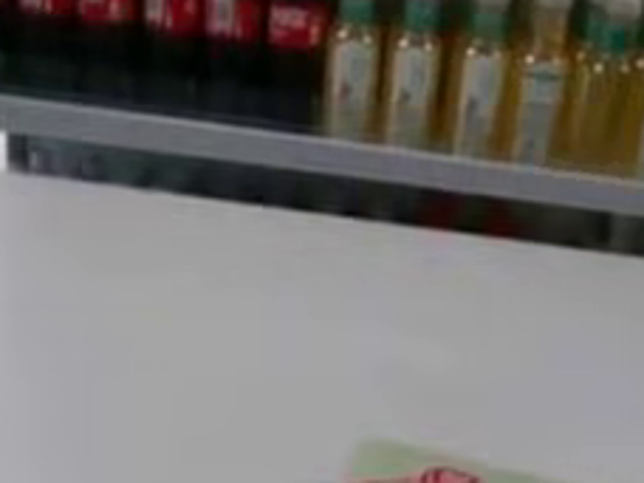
Relative to the camera, the point at (475,405) sits at a depth of 37.2 cm.
The camera is separated from the point at (216,190) by 135.1 cm.
Between the point at (210,323) and the point at (642,317), the distance is 22.8 cm.
Measured point to point, the point at (216,190) and the point at (628,264) are 86.3 cm apart.
Given the point at (642,317) and the point at (385,173), the farther one from the lens is the point at (385,173).
The estimated depth of the point at (97,461) from the camera is 30.6 cm.
Between the point at (628,264) and the point at (210,323), the greater distance from the camera belongs to the point at (628,264).
